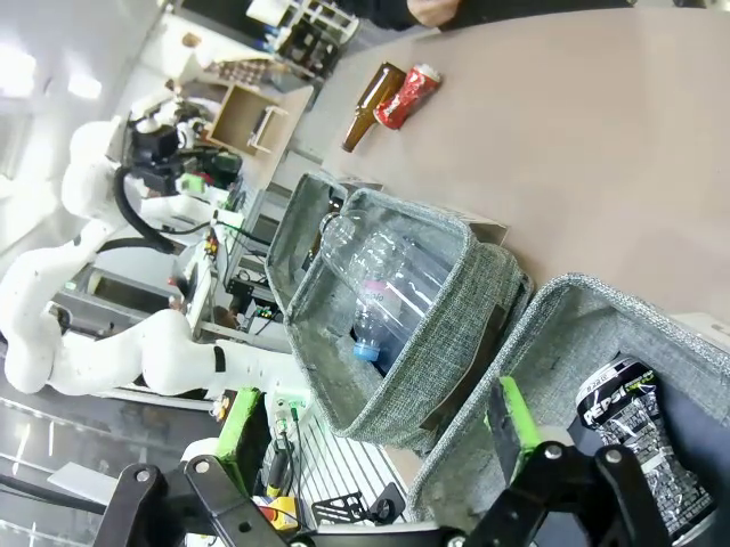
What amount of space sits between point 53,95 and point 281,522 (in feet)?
12.528

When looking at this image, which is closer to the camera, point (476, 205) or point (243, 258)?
point (476, 205)

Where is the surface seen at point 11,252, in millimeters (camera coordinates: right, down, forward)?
(-3170, -273, 2740)

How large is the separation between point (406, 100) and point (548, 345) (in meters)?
0.505

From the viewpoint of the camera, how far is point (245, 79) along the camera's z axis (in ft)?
13.515

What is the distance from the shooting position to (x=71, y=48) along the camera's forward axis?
2556mm

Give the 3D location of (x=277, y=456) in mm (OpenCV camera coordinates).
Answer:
(-212, 419, 926)

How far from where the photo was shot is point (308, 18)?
4049 mm

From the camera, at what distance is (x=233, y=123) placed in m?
2.299

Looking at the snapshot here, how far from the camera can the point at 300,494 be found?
853 mm

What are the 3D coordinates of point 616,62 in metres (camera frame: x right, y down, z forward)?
(0.262, -0.231, 0.333)

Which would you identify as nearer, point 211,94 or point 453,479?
point 453,479

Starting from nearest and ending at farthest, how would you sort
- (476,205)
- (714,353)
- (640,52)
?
(714,353)
(640,52)
(476,205)

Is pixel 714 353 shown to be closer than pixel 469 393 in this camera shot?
Yes

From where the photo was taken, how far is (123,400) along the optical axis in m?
3.117

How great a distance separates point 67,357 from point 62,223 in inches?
151.03

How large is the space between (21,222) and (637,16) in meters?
4.214

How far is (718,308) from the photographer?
0.214 meters

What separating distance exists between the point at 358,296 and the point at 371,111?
0.391 meters

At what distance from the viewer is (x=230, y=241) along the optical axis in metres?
2.230

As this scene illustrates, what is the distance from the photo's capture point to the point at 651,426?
0.654 ft

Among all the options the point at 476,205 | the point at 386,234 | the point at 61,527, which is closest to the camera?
the point at 476,205

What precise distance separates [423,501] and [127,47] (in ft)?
15.924
